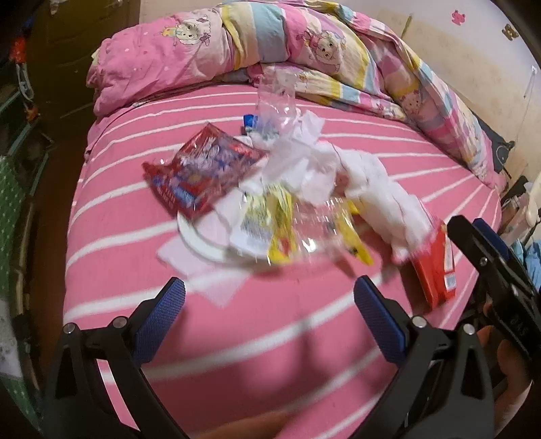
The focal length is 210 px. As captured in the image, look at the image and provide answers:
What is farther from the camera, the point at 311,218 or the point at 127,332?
the point at 311,218

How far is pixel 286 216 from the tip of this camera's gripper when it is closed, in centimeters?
6.9

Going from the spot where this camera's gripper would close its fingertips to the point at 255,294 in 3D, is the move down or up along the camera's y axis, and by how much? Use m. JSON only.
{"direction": "down", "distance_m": 0.029}

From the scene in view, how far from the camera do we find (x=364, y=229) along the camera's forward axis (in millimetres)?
241

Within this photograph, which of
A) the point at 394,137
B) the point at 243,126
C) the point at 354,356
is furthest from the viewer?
the point at 394,137

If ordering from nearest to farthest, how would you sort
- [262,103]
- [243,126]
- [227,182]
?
1. [227,182]
2. [262,103]
3. [243,126]

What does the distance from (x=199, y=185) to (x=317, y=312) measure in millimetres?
168

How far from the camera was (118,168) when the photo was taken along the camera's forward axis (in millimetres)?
225

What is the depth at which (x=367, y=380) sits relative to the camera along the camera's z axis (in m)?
0.143

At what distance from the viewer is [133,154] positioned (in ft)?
0.800

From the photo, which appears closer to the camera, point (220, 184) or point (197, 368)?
point (197, 368)

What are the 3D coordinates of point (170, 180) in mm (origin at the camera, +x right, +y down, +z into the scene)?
(-105, -43, 202)

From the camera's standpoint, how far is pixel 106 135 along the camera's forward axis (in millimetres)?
280

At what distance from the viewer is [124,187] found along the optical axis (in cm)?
20.8

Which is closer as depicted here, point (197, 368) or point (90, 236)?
point (197, 368)

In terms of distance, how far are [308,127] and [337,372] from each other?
0.282m

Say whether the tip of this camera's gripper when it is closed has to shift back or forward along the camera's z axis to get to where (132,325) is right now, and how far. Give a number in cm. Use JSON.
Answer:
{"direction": "back", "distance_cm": 6.2}

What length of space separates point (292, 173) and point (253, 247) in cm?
8.7

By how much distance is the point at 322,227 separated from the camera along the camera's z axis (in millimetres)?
200

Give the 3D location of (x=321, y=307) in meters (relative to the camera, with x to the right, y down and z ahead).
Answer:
(0.048, 0.080, 0.176)

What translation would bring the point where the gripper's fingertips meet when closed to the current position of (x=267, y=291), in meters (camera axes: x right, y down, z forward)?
(0.000, 0.028, 0.045)

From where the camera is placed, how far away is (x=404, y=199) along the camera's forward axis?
0.207 meters

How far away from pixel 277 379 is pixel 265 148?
0.272 meters

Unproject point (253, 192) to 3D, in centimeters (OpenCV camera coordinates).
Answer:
(-1.6, -3.1, 22.6)

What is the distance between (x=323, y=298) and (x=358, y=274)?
52mm

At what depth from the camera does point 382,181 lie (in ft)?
0.724

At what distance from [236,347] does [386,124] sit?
0.694m
